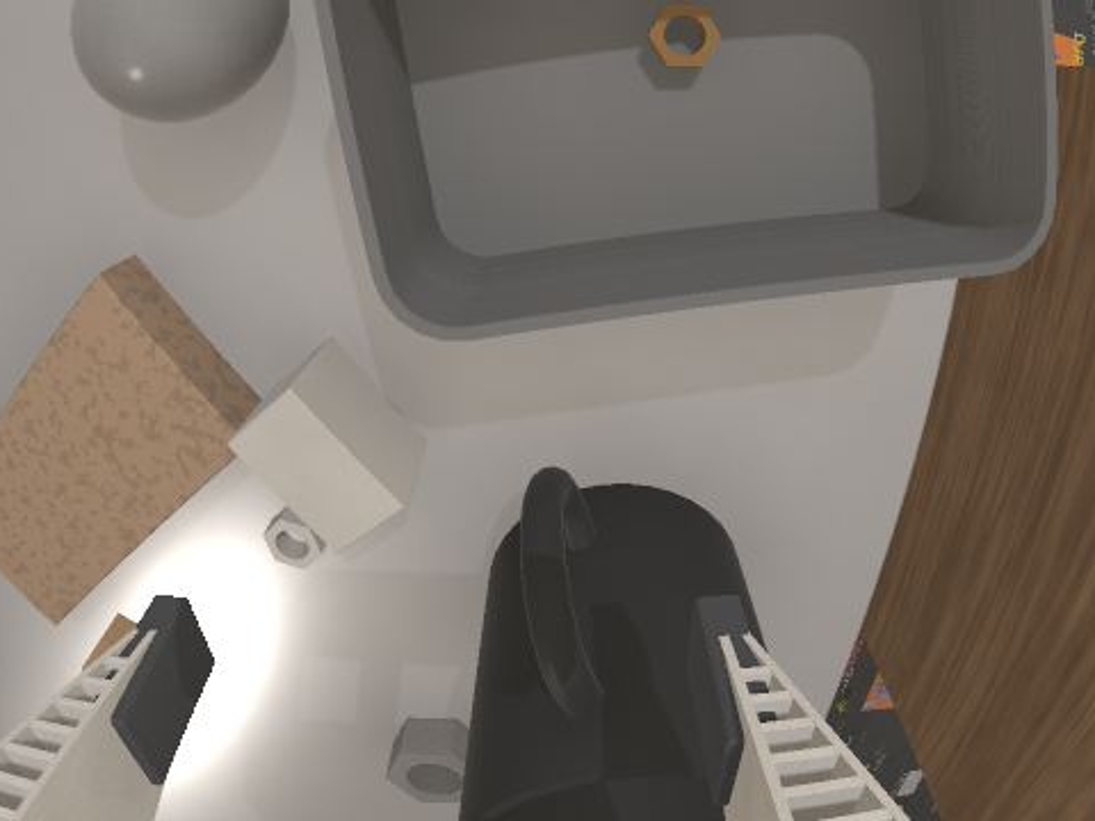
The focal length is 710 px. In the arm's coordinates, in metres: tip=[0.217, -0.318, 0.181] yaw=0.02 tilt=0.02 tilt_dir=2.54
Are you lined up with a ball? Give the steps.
Ball: at (176, 53)
Going straight down, the gripper lands at: (491, 372)
Error right in the picture ≈ -0.059 m
Error up in the picture ≈ 0.099 m
Picture right, in the arm's axes = (cos(yaw), sin(yaw)) = (cos(0.02), sin(0.02)) = (1.000, 0.020)
Picture up, in the arm's axes = (-sin(yaw), cos(yaw)) = (-0.020, 1.000)
Move = error right × picture right + error up × picture up = -0.059 × (1.000, 0.020) + 0.099 × (-0.020, 1.000) = (-0.061, 0.098) m
New position = tip + move = (0.217, -0.318) + (-0.061, 0.098) = (0.156, -0.220) m
Length of the move = √((-0.061)² + 0.098²) = 0.115 m
Lined up (within 0.02 m)? 0.115 ≥ 0.02, so no
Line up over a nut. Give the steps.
Nut: at (288, 543)
Going straight down, the gripper lands at: (491, 372)
Error right in the picture ≈ -0.078 m
Error up in the picture ≈ -0.062 m
Picture right, in the arm's axes = (cos(yaw), sin(yaw)) = (cos(0.02), sin(0.02)) = (1.000, 0.020)
Picture up, in the arm's axes = (-sin(yaw), cos(yaw)) = (-0.020, 1.000)
Move = error right × picture right + error up × picture up = -0.078 × (1.000, 0.020) + (-0.062) × (-0.020, 1.000) = (-0.077, -0.064) m
New position = tip + move = (0.217, -0.318) + (-0.077, -0.064) = (0.140, -0.382) m
Length of the move = √((-0.077)² + (-0.064)²) = 0.100 m
Lined up before moving (within 0.02 m)? 0.100 ≥ 0.02, so no
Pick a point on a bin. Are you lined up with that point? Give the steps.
Bin: at (685, 165)
Going straight down, the gripper lands at: (491, 372)
Error right in the picture ≈ 0.056 m
Error up in the picture ≈ 0.061 m
Picture right, in the arm's axes = (cos(yaw), sin(yaw)) = (cos(0.02), sin(0.02)) = (1.000, 0.020)
Picture up, in the arm's axes = (-sin(yaw), cos(yaw)) = (-0.020, 1.000)
Move = error right × picture right + error up × picture up = 0.056 × (1.000, 0.020) + 0.061 × (-0.020, 1.000) = (0.055, 0.062) m
New position = tip + move = (0.217, -0.318) + (0.055, 0.062) = (0.272, -0.256) m
Length of the move = √(0.055² + 0.062²) = 0.083 m
Lined up (within 0.02 m)? 0.083 ≥ 0.02, so no
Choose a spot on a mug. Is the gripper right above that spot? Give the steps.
Mug: at (626, 646)
Going straight down, the gripper lands at: (491, 372)
Error right in the picture ≈ 0.035 m
Error up in the picture ≈ -0.041 m
Picture right, in the arm's axes = (cos(yaw), sin(yaw)) = (cos(0.02), sin(0.02)) = (1.000, 0.020)
Picture up, in the arm's axes = (-sin(yaw), cos(yaw)) = (-0.020, 1.000)
Move = error right × picture right + error up × picture up = 0.035 × (1.000, 0.020) + (-0.041) × (-0.020, 1.000) = (0.036, -0.040) m
New position = tip + move = (0.217, -0.318) + (0.036, -0.040) = (0.253, -0.358) m
Length of the move = √(0.036² + (-0.040)²) = 0.054 m
Lined up (within 0.02 m)? 0.054 ≥ 0.02, so no
